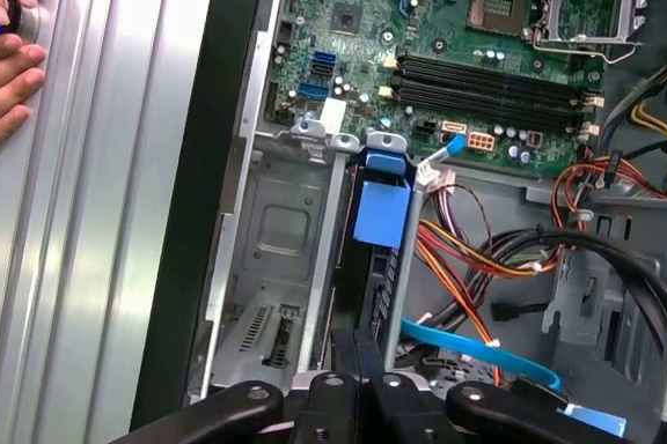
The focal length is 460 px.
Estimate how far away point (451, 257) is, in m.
0.314
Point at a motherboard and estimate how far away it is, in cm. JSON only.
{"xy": [415, 1], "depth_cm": 33.1}
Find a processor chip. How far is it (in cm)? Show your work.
Position in the image: (497, 1)
Opposite edges: (472, 1), (524, 11)
Span in pixels = sqrt((524 - 472)^2 + (11 - 1)^2) = 53 px
True span: about 4.0 cm
Distance = focal length * true span / span in pixels = 460 * 4.0 / 53 = 34.7 cm
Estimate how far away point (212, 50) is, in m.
0.183
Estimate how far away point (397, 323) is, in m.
0.207
